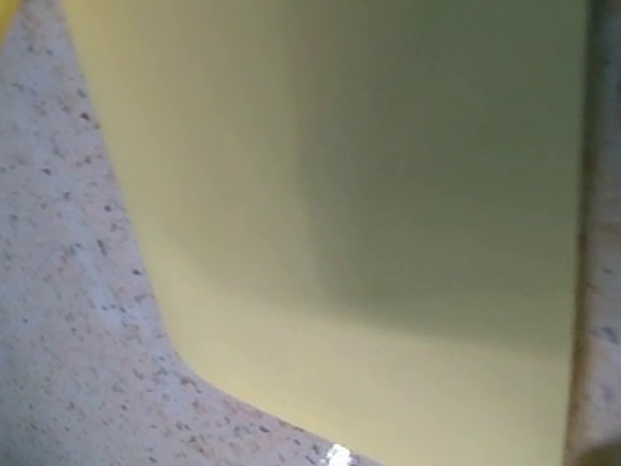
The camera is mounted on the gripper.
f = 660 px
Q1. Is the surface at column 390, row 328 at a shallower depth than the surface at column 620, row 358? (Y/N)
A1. N

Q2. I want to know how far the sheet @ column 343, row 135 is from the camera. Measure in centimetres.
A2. 9.1

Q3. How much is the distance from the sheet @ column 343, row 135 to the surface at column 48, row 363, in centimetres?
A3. 18.2

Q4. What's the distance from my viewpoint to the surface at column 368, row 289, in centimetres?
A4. 10.1

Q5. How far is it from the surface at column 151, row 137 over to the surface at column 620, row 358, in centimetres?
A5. 8.8

